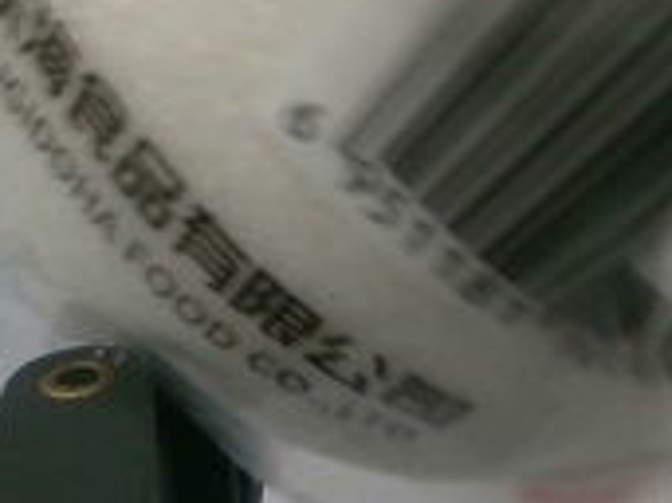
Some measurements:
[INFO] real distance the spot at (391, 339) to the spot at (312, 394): 9 millimetres
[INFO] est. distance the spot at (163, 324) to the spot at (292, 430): 13 millimetres
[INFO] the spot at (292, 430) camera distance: 69 millimetres
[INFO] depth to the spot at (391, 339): 61 millimetres
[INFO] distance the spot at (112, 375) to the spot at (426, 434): 27 millimetres
